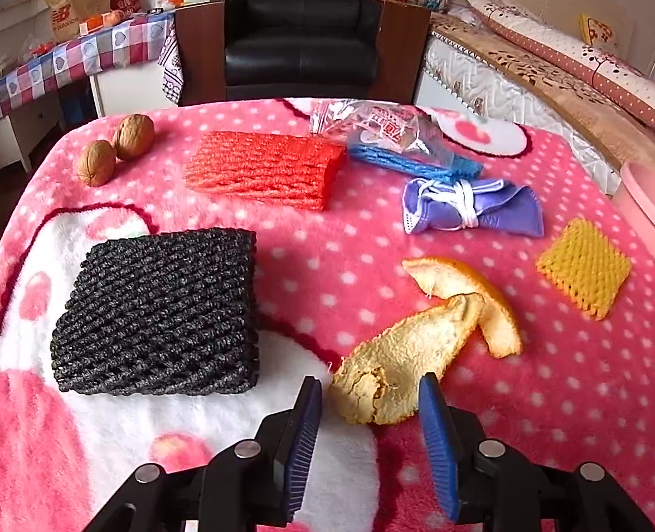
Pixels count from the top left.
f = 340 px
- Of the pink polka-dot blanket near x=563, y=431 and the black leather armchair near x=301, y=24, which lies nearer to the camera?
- the pink polka-dot blanket
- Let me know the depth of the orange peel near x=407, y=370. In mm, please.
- 127 millimetres
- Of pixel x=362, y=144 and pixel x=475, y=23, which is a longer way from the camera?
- pixel x=475, y=23
